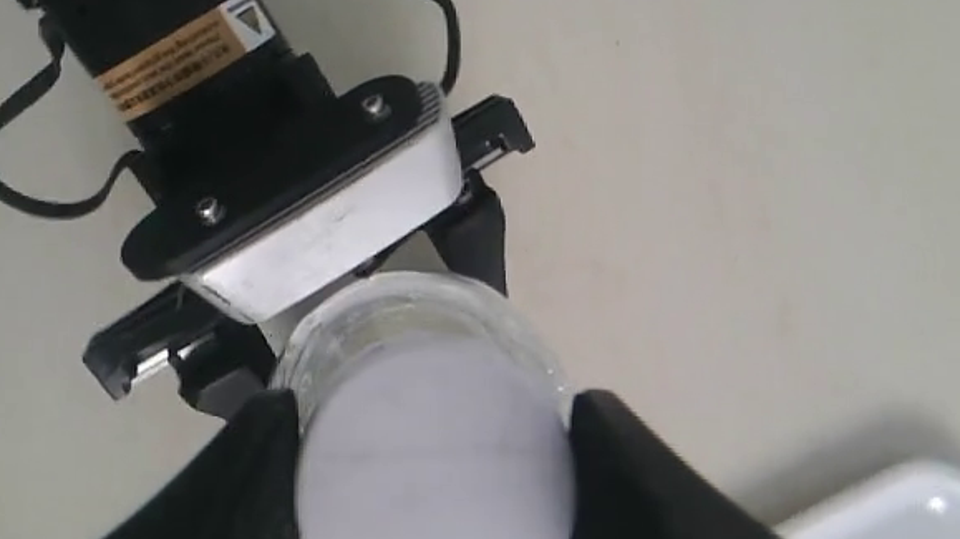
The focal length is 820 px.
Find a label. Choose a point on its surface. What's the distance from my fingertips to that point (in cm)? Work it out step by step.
Where the fingertips would meet: at (437, 454), depth ~ 12.0 cm
Label: at (236, 29), depth ~ 24.4 cm
Ahead = object depth - fingertip depth = 24.4 - 12.0 = 12.4 cm
Right of the fingertips ~ -5.8 cm
Down from the fingertips ~ -9.2 cm
Straight-line distance = sqrt(ahead**2 + right**2 + down**2) = sqrt(12.4**2 + (-5.8)**2 + (-9.2)**2) = 16.5 cm
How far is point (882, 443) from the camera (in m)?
0.34
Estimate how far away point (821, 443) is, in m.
0.34
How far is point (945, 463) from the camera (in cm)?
33.7
